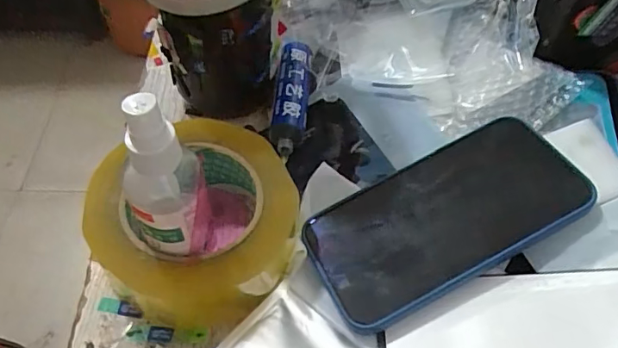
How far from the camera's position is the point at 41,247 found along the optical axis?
1.136 meters

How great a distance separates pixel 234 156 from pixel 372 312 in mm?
124

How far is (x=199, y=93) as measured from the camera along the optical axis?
1.168 ft

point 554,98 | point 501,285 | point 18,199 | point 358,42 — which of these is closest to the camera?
point 501,285

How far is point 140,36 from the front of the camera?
4.394 ft

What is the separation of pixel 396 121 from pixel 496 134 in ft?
0.227

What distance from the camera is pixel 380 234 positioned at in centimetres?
29.5

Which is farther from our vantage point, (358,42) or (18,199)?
(18,199)

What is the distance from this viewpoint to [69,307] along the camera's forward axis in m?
1.117

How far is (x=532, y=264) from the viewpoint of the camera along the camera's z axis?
285 millimetres

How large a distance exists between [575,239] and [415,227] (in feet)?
0.299

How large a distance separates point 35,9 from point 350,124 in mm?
1411

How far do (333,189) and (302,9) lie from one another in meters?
0.163

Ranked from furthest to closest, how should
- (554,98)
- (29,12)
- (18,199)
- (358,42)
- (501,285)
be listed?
(29,12) > (18,199) > (358,42) > (554,98) > (501,285)

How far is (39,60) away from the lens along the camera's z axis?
4.725ft

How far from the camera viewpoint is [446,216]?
11.62 inches

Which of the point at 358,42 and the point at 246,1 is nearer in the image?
the point at 246,1

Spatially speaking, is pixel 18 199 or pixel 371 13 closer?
pixel 371 13

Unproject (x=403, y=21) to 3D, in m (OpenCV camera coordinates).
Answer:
(0.078, -0.126, 0.404)

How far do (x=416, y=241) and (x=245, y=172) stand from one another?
0.112 metres

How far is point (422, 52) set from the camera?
0.385m

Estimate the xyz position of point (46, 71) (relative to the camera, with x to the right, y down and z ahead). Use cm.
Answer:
(-77.3, -30.0, 143.4)

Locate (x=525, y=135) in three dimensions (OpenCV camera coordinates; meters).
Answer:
(0.138, -0.024, 0.313)
